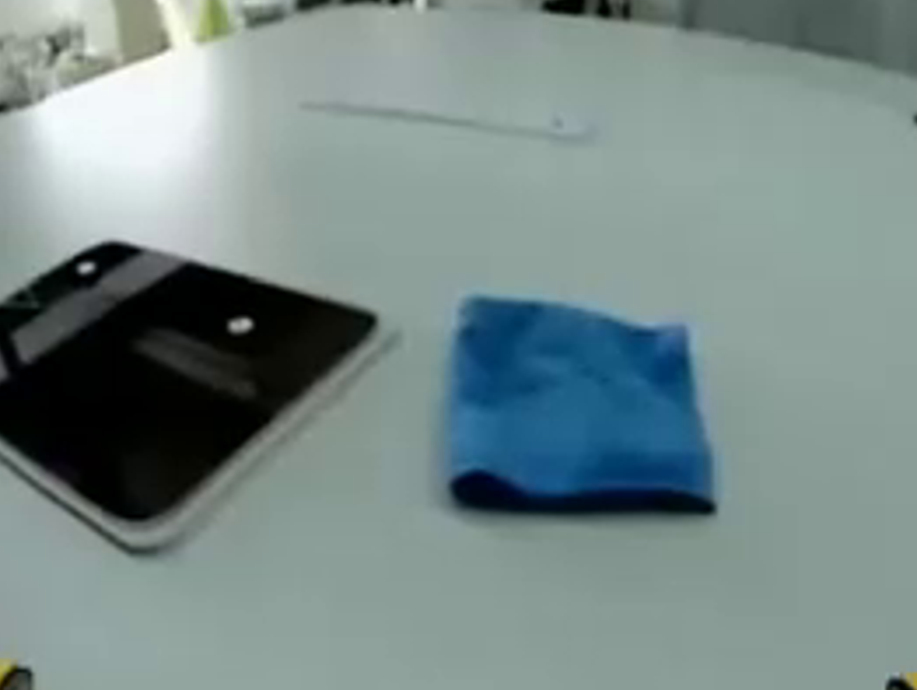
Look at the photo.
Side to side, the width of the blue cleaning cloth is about 9.5 centimetres.
